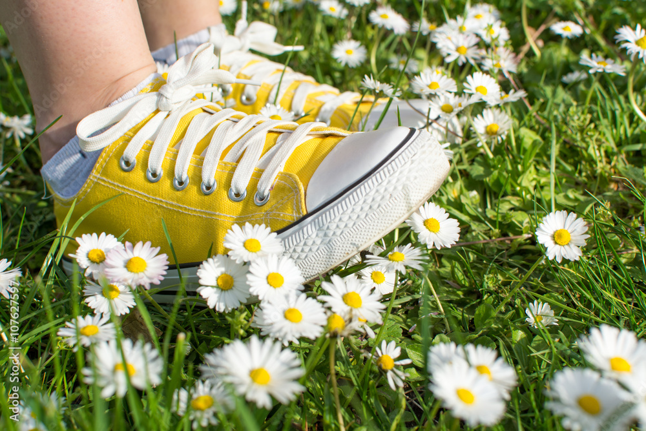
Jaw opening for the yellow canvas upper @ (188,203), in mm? Somewhere near 106 millimeters.
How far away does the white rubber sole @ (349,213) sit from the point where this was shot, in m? Close to 0.344 meters.
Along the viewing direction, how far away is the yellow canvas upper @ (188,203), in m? Its depth is about 0.370 meters.
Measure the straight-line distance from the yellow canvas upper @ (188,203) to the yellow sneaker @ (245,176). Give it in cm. It comes to 3.7 centimeters.
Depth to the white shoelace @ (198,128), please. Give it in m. Maybe 0.382 meters.
